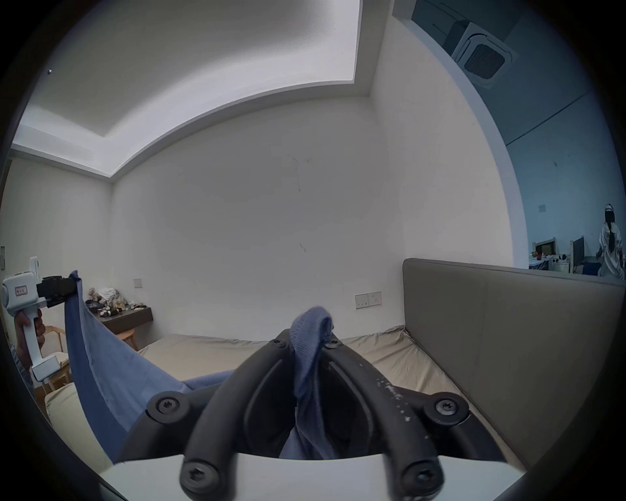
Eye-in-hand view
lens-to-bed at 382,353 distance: 35.5 inches
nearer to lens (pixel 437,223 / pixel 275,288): pixel 437,223
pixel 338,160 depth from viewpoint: 47.1 inches
